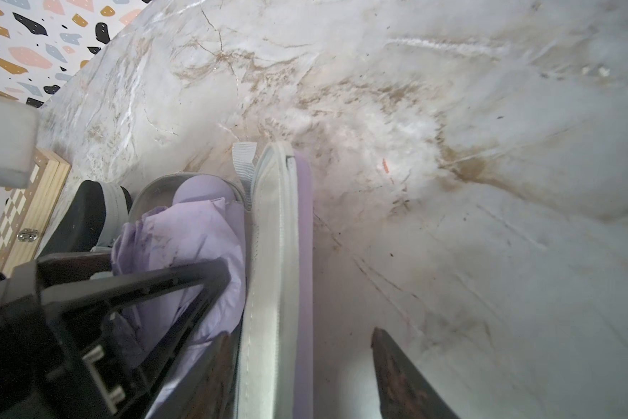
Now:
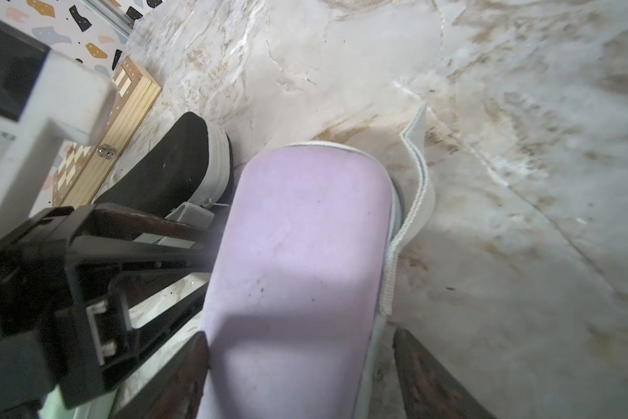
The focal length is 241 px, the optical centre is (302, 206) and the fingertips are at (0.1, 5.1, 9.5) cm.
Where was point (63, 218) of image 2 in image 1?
[3, 282]
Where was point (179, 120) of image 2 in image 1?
[79, 189]
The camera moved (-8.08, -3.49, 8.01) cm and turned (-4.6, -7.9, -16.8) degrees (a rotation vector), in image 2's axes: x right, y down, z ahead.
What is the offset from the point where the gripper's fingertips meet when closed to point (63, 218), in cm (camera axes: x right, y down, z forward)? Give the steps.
In image 1: (3, 282)
Lens distortion: small, but non-square pixels can throw off triangulation
Depth by eye: about 12.4 cm
Right of the camera = (x - centre x) * depth / focal length = (63 - 302) * 12.4 / 241 = -12.3 cm
Down from the camera = (y - centre y) * depth / focal length = (218 - 206) * 12.4 / 241 = 0.6 cm
Offset = (right, down, depth) - fingertips = (-12.3, 0.6, 12.4) - (0.1, 5.1, 9.5) = (-12.4, -4.5, 2.9) cm
Would the fingertips close on that exact spot? no
